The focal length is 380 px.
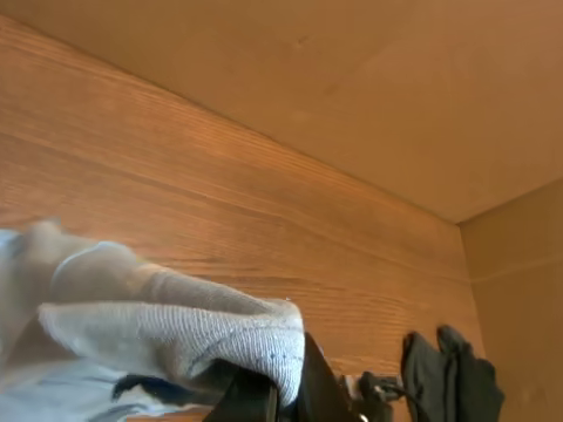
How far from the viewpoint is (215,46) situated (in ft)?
1.75

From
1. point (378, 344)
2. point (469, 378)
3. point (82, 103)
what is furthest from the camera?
point (469, 378)

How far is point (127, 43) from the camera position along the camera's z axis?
528 mm

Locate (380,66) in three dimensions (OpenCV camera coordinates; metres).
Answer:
(0.151, -0.221, 0.577)

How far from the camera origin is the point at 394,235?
2.854ft

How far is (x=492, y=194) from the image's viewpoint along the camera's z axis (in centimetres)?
95.1

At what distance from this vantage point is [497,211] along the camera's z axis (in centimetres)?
101.3

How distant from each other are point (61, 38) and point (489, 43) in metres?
0.60

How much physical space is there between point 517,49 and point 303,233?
44.2 cm

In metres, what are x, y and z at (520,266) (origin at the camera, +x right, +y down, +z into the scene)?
(0.598, 0.140, 0.938)

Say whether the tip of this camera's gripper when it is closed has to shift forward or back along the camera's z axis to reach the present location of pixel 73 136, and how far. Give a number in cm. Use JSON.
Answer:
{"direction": "forward", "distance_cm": 39.4}

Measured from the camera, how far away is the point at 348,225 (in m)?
0.78

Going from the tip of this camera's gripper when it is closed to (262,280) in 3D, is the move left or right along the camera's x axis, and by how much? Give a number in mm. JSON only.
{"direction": "left", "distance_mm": 31}

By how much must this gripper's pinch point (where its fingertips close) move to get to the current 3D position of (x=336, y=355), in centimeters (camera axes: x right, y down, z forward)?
(9.2, 21.1, 54.5)

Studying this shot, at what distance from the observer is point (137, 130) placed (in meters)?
0.55

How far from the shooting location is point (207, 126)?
63.3 centimetres

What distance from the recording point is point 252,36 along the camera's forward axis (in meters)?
0.52

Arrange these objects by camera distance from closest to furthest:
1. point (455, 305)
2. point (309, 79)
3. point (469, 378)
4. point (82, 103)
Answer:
1. point (82, 103)
2. point (309, 79)
3. point (469, 378)
4. point (455, 305)

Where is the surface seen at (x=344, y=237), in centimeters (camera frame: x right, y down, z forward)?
(12.5, 5.2, 75.6)

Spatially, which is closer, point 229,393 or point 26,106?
point 229,393

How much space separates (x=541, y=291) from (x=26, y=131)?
1.06 meters

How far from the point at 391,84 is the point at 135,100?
39.8 cm

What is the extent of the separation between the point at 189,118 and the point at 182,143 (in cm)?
5.0

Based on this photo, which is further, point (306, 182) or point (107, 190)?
point (306, 182)

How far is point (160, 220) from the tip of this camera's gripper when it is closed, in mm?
462

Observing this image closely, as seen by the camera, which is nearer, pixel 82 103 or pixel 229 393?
pixel 229 393

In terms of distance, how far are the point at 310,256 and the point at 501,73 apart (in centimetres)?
43.2
